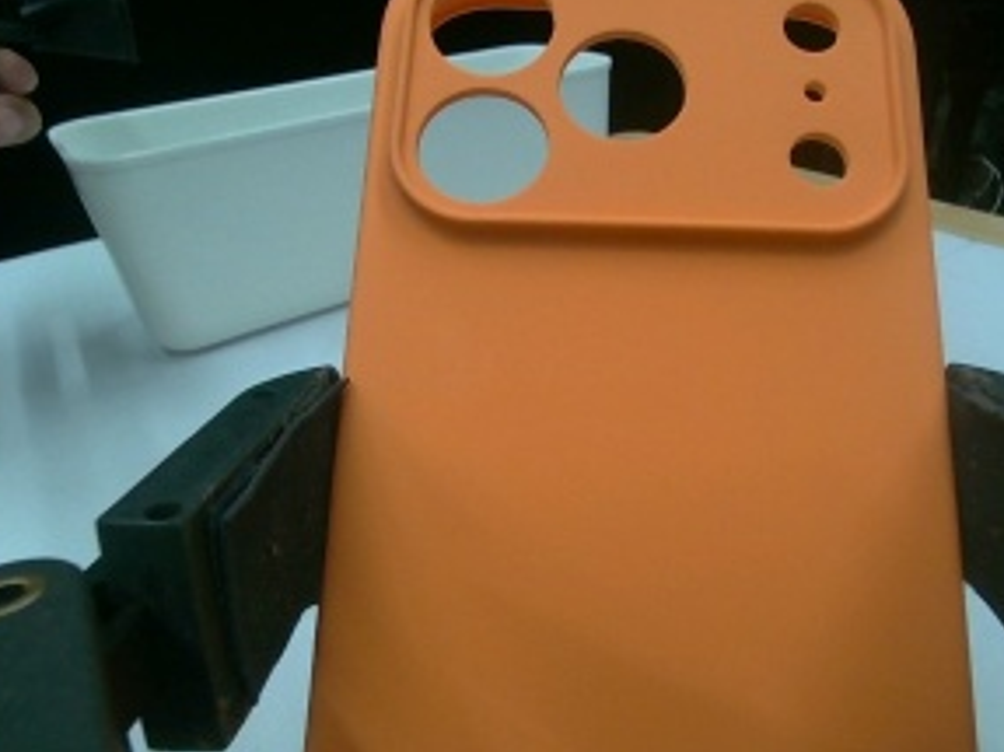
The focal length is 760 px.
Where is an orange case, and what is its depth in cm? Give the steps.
Pixel: (641, 613)
Opposite edges: (348, 391), (942, 391)
Size in pixels = 942 − 348 = 594 px
True size ≈ 6.6 cm
Distance = focal length × true size ÷ size in pixels = 760 × 6.6 ÷ 594 = 8.4 cm
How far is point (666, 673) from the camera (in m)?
0.077
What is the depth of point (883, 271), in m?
0.086
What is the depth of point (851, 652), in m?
0.078
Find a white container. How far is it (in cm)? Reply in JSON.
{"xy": [215, 176], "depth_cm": 32.3}
